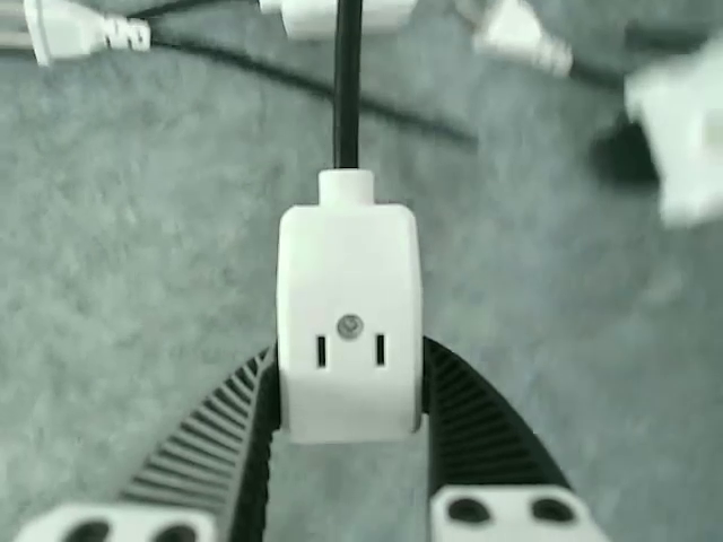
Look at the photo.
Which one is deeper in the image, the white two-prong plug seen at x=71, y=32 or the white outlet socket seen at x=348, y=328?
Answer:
The white two-prong plug, it's more distant.
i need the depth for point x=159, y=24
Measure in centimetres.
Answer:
19.4 centimetres from the camera.
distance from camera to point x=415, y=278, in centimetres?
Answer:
I'd estimate 10.8 centimetres.
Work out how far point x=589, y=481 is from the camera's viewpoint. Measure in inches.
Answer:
The camera is 7.5 inches from point x=589, y=481.
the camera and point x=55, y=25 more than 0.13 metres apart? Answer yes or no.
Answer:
yes
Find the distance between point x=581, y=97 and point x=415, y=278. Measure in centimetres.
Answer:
~14.4 centimetres
